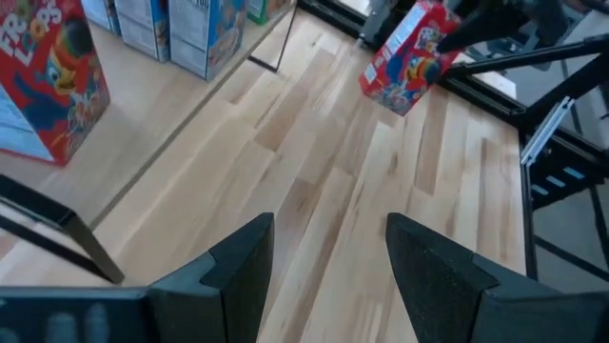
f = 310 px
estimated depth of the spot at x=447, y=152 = 0.59 meters
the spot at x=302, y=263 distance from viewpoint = 0.39 meters
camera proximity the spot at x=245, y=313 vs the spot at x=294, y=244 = The spot at x=245, y=313
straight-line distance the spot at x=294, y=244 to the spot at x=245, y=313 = 0.34 meters
